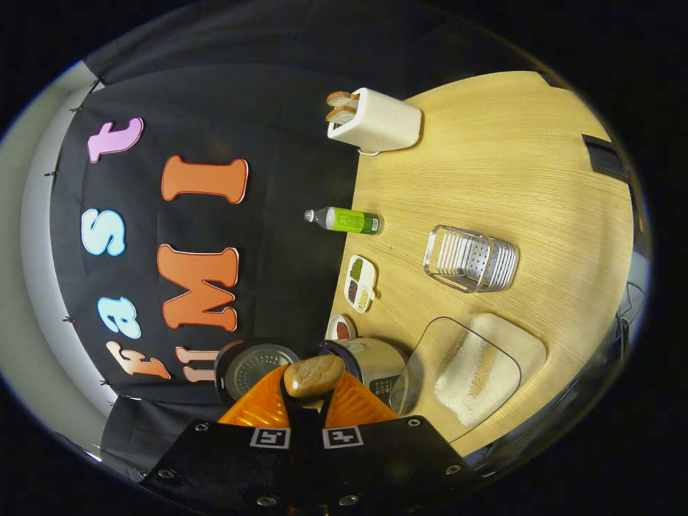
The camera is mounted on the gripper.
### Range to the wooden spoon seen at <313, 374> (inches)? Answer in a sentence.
Measured from the camera, the wooden spoon seen at <313, 374> is 4.3 inches away.

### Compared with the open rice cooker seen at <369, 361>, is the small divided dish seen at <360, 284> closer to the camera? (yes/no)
No.

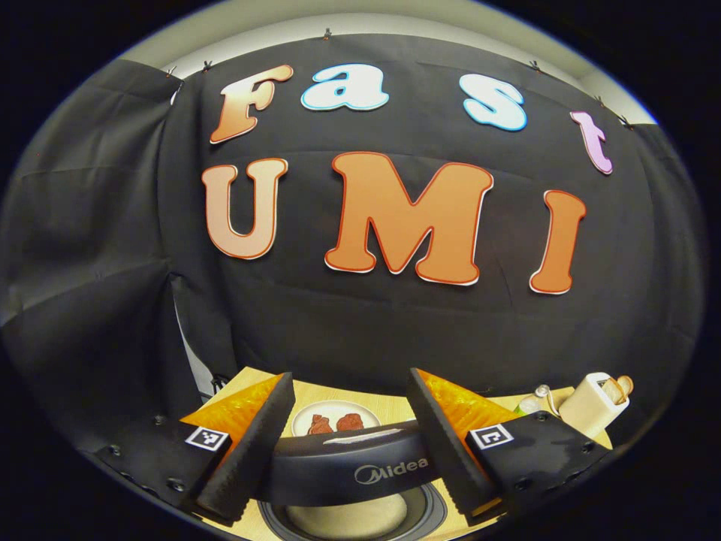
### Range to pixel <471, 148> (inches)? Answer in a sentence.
Measured from the camera, pixel <471, 148> is 18.3 inches away.

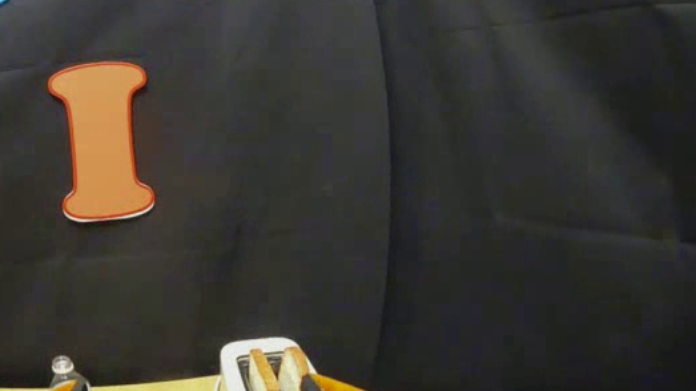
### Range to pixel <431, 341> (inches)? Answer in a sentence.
Measured from the camera, pixel <431, 341> is 34.4 inches away.

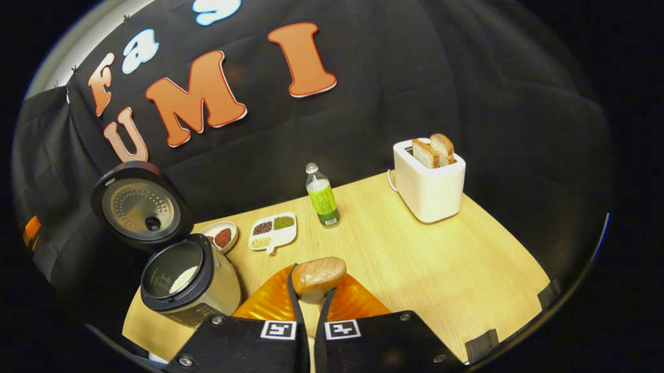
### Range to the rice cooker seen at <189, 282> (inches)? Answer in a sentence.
Measured from the camera, the rice cooker seen at <189, 282> is 9.9 inches away.

